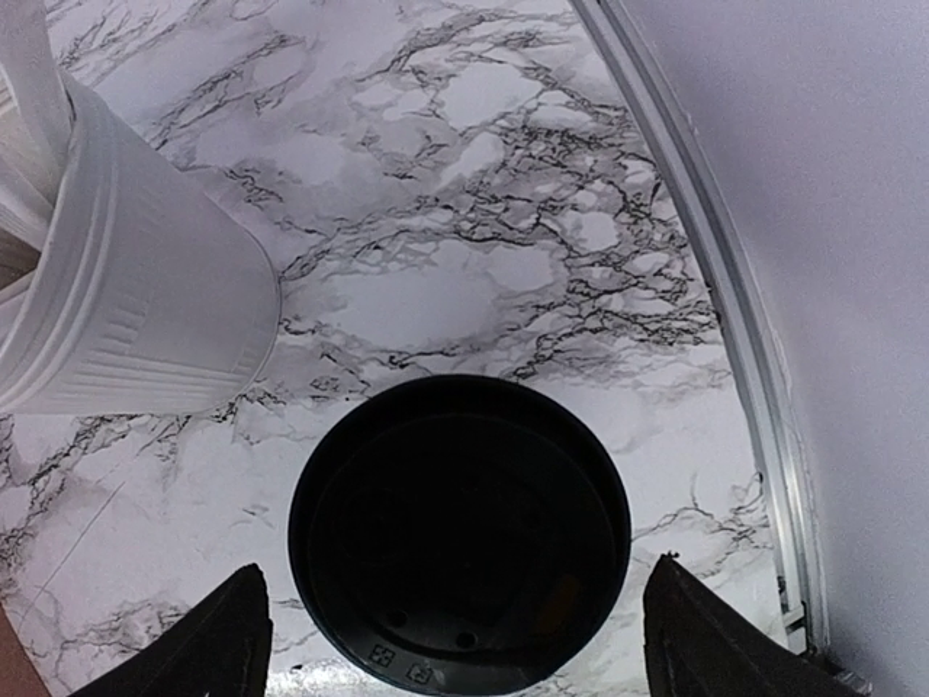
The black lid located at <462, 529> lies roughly 2 centimetres from the fingertips.
